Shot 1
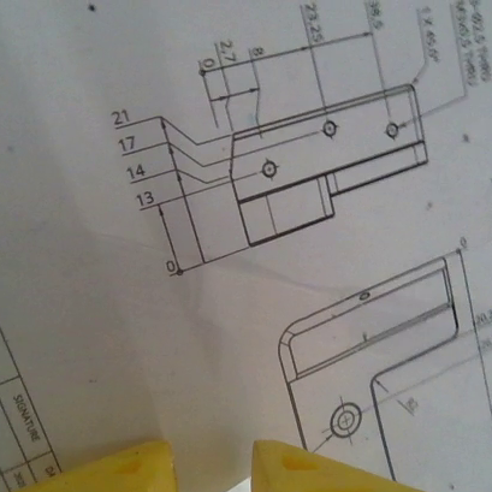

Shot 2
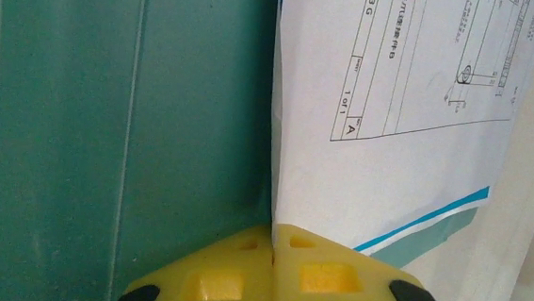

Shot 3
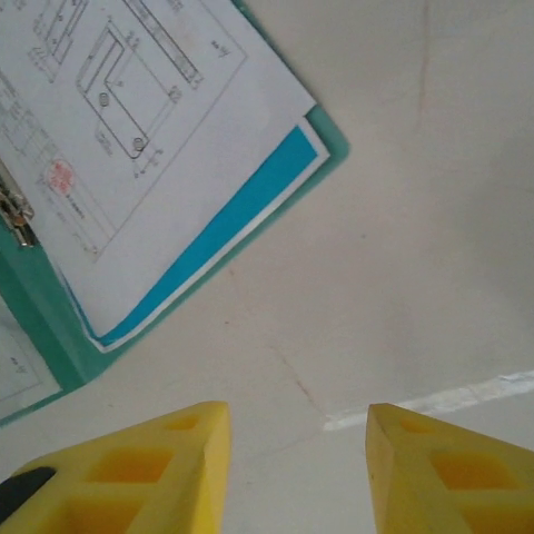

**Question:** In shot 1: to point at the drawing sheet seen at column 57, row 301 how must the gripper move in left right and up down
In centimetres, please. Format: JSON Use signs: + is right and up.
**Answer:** {"right_cm": -2.7, "up_cm": 3.3}

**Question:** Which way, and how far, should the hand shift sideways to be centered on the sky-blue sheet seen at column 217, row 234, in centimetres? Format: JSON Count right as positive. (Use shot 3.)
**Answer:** {"right_cm": -4.4}

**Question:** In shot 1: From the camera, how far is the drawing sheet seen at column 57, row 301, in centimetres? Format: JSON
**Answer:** {"result_cm": 8.4}

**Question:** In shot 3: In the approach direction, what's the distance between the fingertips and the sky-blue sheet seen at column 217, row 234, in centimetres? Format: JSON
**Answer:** {"result_cm": 15.2}

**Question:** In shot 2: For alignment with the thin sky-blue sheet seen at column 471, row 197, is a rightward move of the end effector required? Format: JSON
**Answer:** {"result": true}

